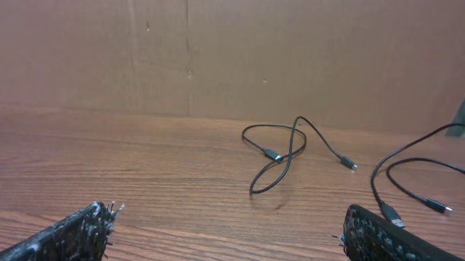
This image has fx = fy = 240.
[request] Compute the lateral displacement of the small plug at (x=437, y=206) from the center of the fingertips. I need it in cm. A rough figure will do. Say it as you would aloud.
[reply] right by thirty-one centimetres
[request] Give the along-axis distance from the fingertip plane to the small plug at (x=437, y=206). I need it in cm. A rough figure will do. Say it as you would aloud.
[reply] twenty-one centimetres
